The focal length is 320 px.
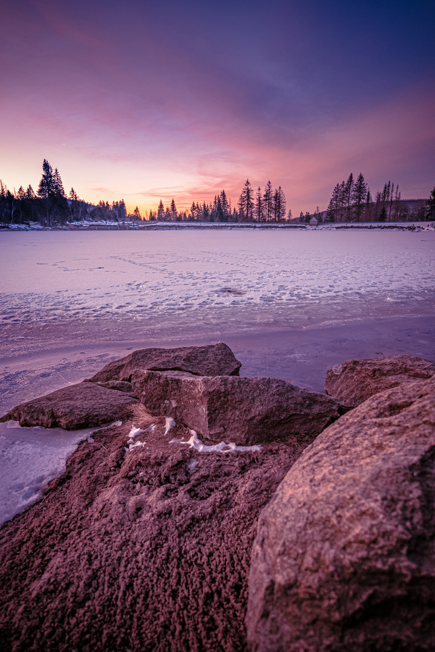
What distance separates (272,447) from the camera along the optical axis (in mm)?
2162

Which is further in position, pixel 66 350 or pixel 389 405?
pixel 66 350

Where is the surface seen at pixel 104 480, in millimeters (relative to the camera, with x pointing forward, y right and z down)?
(1918, -672, 925)

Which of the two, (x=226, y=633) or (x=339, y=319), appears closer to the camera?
(x=226, y=633)

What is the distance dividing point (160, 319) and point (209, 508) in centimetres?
461

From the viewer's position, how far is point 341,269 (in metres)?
11.4

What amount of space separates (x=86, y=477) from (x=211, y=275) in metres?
8.72

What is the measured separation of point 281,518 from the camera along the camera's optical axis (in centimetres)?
112

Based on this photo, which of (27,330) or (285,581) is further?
(27,330)

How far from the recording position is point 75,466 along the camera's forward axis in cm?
210

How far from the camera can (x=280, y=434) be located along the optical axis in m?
2.28

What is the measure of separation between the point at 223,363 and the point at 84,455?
5.41 feet

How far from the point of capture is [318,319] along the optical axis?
582cm

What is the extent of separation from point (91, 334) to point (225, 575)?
4519mm

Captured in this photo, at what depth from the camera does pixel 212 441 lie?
228 centimetres

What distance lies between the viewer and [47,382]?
3.56 metres

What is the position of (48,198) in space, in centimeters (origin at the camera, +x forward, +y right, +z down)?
(7106, -3747, -2812)

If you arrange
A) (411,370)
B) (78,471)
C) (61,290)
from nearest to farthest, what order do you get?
(78,471) < (411,370) < (61,290)

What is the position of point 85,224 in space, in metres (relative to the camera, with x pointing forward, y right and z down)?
(77.75, -31.93, -24.48)

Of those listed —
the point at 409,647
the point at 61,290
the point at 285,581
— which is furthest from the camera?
the point at 61,290

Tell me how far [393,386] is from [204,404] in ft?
4.64

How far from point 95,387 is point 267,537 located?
228 cm

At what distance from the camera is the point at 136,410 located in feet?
8.91
